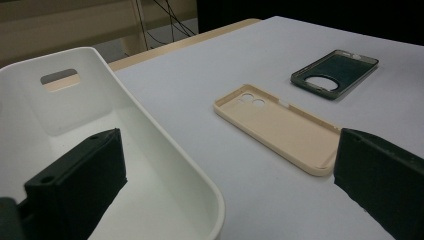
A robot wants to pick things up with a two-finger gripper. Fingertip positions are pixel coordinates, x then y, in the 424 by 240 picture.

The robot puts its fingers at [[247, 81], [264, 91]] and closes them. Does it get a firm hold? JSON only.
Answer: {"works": false, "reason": "slips"}

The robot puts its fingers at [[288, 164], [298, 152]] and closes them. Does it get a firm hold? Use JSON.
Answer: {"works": false, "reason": "off_balance"}

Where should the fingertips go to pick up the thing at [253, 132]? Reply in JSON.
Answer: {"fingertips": [[286, 113], [298, 105]]}

